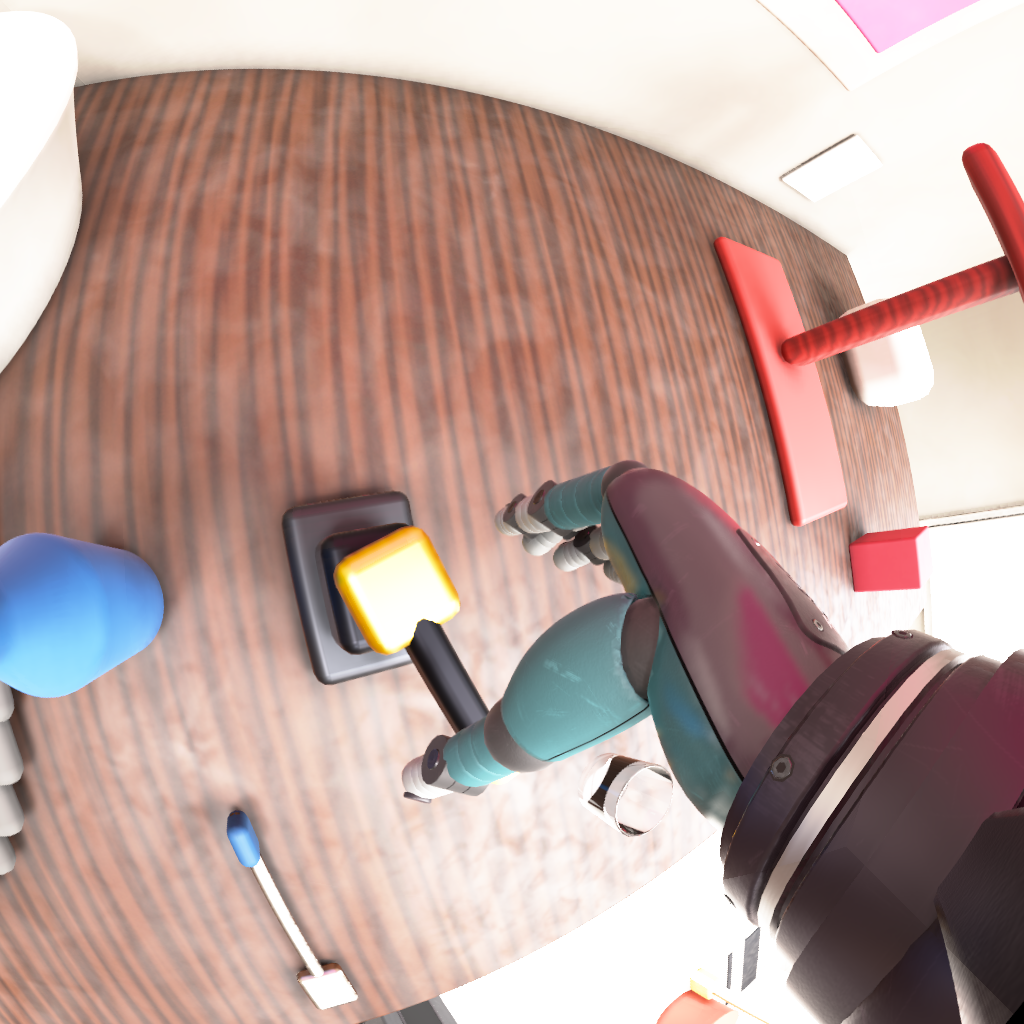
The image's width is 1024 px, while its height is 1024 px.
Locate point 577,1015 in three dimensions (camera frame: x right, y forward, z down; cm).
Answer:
(26.9, 126.6, 206.9)

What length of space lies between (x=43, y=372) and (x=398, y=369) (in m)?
0.282

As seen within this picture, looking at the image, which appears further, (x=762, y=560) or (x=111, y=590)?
(x=111, y=590)

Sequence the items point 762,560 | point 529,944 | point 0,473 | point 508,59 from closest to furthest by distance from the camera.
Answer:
point 762,560 < point 0,473 < point 529,944 < point 508,59

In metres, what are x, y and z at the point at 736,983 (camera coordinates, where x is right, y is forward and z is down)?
(0.856, 1.130, 1.798)

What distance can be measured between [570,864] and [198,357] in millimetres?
529

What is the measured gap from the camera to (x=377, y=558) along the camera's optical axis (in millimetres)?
221

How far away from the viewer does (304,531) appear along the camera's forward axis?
294mm

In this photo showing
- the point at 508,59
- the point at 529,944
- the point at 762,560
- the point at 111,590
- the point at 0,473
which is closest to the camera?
the point at 762,560

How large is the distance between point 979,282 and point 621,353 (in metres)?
0.447

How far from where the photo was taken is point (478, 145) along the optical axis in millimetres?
435

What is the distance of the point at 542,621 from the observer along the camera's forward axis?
399 mm

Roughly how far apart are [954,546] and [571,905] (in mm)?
1961

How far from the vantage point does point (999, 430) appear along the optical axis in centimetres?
118.9

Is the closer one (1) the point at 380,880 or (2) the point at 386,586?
(2) the point at 386,586

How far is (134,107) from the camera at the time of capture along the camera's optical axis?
0.257m

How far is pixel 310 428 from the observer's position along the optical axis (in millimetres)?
329

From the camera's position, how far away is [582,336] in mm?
460

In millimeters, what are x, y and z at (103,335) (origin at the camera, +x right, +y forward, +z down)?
(-295, 256, -127)

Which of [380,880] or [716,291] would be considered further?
[716,291]

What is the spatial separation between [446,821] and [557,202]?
0.612m

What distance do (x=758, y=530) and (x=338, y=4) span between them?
0.754 m

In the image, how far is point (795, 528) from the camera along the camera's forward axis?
0.608m
